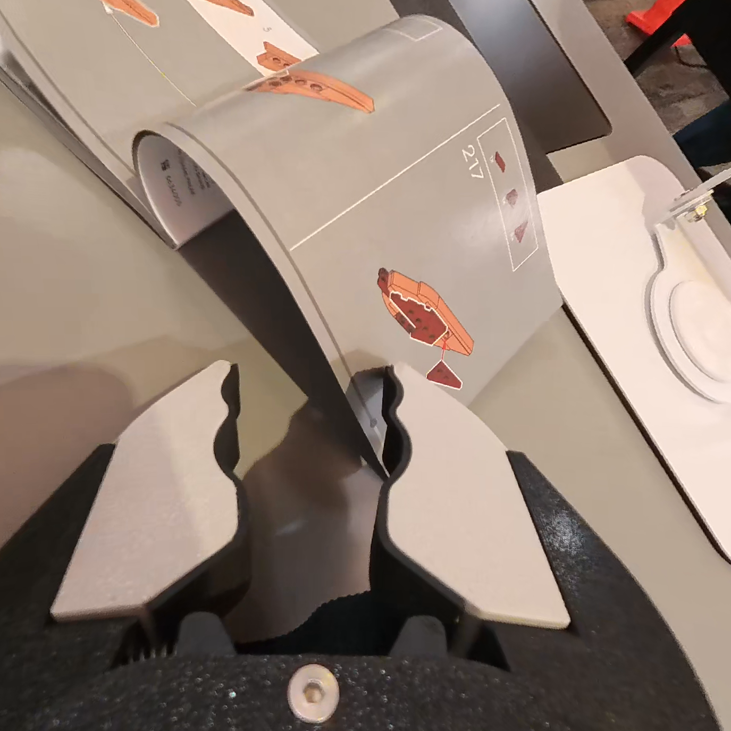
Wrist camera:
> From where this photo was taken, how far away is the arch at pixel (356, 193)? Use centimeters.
13.5 cm
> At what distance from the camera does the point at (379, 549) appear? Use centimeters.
7.2 cm
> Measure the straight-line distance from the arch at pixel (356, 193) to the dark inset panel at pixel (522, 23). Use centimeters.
27.3 cm
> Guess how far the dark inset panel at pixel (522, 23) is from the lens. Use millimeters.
318 mm
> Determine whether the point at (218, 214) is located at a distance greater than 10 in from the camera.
nope
